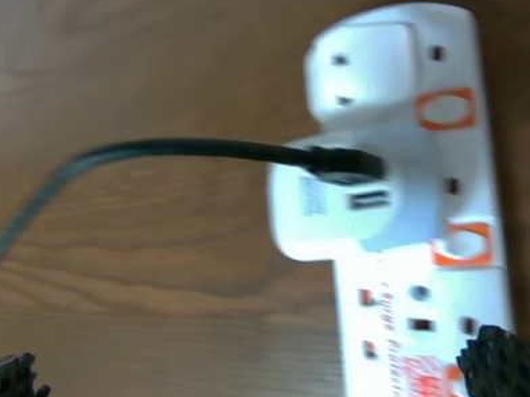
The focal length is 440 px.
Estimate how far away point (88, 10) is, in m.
0.362
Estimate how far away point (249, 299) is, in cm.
25.7
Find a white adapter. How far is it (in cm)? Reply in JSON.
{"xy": [404, 229], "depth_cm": 15.1}
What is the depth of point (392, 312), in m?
0.181
